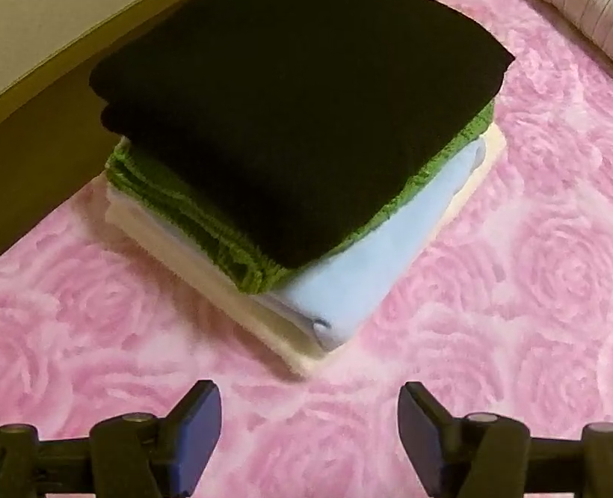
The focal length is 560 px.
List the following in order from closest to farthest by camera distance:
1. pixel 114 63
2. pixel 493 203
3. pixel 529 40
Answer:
pixel 114 63
pixel 493 203
pixel 529 40

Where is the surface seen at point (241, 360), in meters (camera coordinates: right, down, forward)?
(-0.052, 0.089, 0.442)

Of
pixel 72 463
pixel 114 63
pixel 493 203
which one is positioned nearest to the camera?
pixel 72 463

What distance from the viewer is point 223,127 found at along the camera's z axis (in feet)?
1.16

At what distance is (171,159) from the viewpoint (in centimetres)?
37.4

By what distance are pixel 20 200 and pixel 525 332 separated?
1097 mm

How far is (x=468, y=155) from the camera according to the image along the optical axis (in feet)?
1.60

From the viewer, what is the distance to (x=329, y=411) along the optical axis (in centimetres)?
42.5

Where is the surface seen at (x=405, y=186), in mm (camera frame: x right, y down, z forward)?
(68, -43, 382)

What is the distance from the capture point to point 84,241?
0.47 m

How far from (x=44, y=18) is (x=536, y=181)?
1115 mm

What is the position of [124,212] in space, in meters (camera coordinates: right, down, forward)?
(-0.151, -0.031, 0.451)

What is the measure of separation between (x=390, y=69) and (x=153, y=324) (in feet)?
0.90

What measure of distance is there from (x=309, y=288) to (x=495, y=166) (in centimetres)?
28.4

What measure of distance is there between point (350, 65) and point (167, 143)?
14.3cm

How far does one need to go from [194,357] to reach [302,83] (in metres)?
0.23

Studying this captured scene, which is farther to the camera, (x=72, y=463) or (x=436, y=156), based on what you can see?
(x=436, y=156)

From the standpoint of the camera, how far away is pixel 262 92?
0.37 metres

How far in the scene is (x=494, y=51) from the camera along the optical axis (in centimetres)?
43.8

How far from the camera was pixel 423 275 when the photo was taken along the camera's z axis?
49.0 cm

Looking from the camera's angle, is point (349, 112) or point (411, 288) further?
point (411, 288)

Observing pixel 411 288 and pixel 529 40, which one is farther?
pixel 529 40

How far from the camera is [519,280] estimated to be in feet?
1.62
